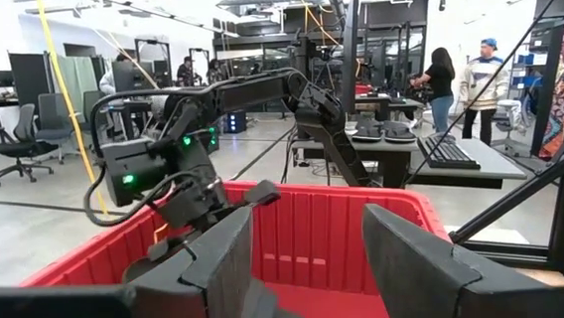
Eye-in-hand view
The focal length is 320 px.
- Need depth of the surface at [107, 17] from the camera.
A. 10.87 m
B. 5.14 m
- B
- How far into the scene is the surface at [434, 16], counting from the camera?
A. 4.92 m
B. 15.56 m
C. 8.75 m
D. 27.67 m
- A
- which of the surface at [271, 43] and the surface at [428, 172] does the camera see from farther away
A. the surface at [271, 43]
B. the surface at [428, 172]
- A
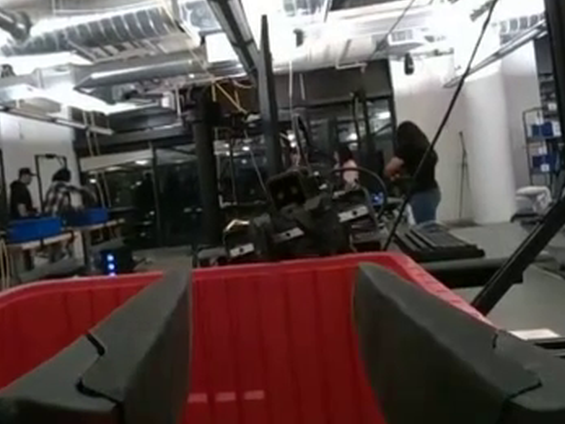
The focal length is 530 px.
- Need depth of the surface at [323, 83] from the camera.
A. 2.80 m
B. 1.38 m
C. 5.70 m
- C
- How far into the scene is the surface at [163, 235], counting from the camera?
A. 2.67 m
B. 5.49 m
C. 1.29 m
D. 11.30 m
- B
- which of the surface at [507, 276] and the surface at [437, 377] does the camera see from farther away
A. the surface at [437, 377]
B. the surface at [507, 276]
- B
